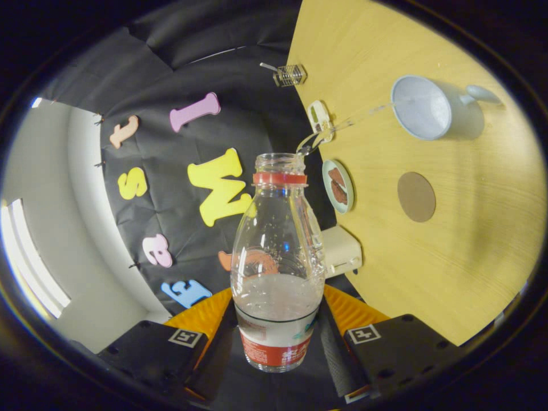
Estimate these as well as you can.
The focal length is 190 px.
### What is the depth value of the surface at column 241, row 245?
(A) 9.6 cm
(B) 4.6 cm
(A) 9.6 cm

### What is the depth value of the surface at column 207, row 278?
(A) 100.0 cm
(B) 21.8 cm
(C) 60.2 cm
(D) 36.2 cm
(A) 100.0 cm

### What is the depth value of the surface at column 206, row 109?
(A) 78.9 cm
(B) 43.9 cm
(A) 78.9 cm

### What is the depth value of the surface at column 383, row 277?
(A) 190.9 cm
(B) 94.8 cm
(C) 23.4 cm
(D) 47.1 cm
(D) 47.1 cm

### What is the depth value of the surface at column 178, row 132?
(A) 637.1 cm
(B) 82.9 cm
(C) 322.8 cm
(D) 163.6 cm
(B) 82.9 cm

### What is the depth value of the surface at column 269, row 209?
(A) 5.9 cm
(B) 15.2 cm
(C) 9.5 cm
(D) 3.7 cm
(C) 9.5 cm

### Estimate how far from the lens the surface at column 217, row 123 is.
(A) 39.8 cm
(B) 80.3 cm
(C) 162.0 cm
(B) 80.3 cm

